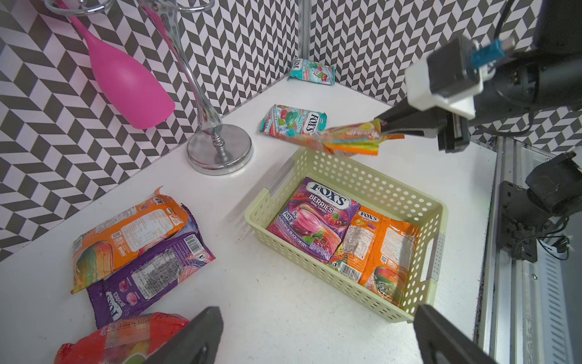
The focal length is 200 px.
1. Which side edge of the frame is the purple bag at [122, 294] farthest from: left or right? Answer in JSON.
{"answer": "right"}
2. Of two statements, 'the orange bag at [108, 247] is left of the centre' and 'the orange bag at [108, 247] is right of the centre', which is true, the second or the first? Answer in JSON.
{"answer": "the first"}
3. If the photo were mistakenly rotated 180 degrees and then flipped left-to-right, which side of centre would the purple bag at [122, 294] be on, left or right? Answer in JSON.
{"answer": "left"}
